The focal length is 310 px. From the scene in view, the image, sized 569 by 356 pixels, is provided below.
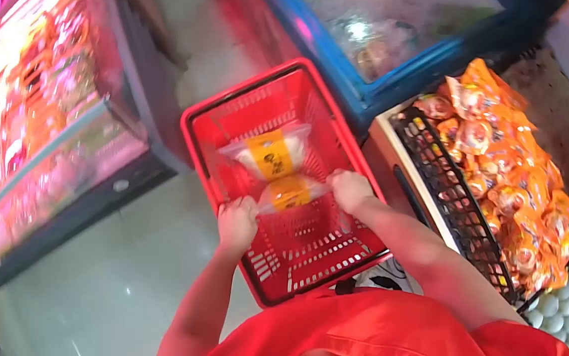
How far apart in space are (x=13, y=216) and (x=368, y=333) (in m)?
1.043

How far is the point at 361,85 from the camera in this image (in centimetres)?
63.0

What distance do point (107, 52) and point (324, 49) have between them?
655 millimetres

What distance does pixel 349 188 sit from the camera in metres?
0.533

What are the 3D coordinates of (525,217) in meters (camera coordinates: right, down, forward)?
(0.351, 0.062, 0.346)

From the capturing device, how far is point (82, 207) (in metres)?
0.759

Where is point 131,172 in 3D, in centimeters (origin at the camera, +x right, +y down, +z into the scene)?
(-39.5, -1.1, 72.5)

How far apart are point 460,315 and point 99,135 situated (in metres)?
0.865

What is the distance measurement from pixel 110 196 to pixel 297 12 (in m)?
0.694

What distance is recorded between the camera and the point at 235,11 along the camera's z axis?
1.405 metres

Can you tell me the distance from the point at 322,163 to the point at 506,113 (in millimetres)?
534

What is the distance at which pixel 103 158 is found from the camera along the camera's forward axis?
689mm

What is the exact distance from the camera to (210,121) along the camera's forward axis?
75.4 centimetres

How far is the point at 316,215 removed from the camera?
83.2 cm

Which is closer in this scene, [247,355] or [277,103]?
[247,355]

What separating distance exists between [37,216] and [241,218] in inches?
26.22

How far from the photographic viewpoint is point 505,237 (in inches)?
15.18

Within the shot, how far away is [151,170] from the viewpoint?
752mm

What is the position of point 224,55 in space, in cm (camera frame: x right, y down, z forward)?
(-29.4, -59.2, 139.8)
